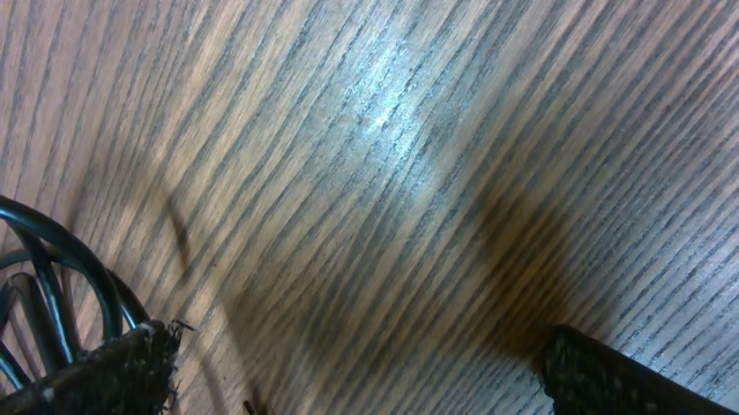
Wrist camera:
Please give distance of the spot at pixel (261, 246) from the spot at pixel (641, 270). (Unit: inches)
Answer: ~4.0 inches
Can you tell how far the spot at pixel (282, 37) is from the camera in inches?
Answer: ~4.0 inches
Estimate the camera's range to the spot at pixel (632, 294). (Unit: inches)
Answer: ~3.6 inches
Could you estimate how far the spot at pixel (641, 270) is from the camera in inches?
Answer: ~3.5 inches
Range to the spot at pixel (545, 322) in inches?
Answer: ~3.8 inches
